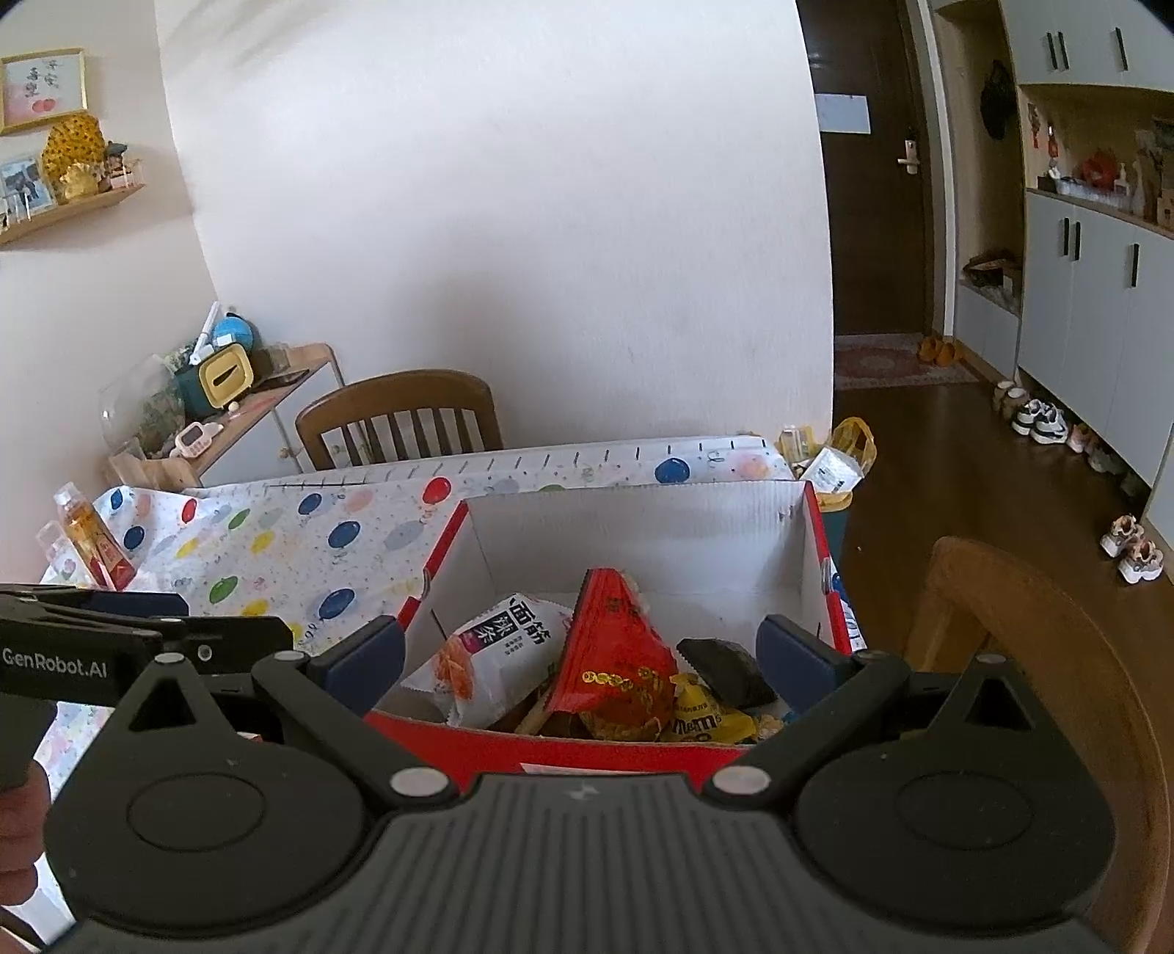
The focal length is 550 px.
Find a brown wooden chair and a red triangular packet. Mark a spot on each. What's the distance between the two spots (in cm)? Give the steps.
Brown wooden chair: at (400, 419), depth ≈ 109.9 cm
Red triangular packet: at (616, 646), depth ≈ 30.2 cm
Difference across the image ≈ 46.2 cm
Depth difference = 109.9 - 30.2 = 79.7 cm
Distance = √(difference across the image² + depth difference²) = √(46.2² + 79.7²) = 92.1 cm
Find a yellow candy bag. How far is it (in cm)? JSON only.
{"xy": [708, 720], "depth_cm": 29.5}
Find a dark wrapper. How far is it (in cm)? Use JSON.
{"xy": [723, 661], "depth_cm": 32.1}
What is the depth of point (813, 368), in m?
1.250
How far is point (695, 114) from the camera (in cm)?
95.2
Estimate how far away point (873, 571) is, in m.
1.369
